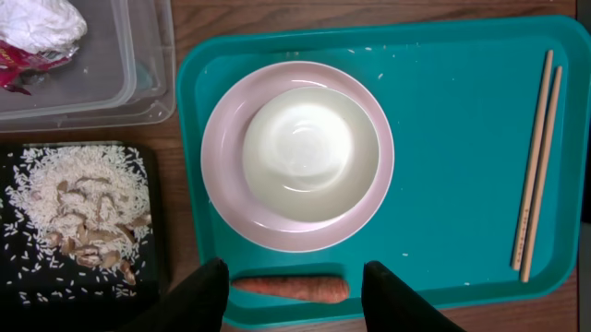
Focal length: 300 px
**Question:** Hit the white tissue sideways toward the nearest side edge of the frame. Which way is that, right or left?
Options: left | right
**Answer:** left

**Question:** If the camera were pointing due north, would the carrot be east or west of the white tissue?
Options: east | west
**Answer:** east

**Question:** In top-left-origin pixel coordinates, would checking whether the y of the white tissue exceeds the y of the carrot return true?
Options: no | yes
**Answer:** no

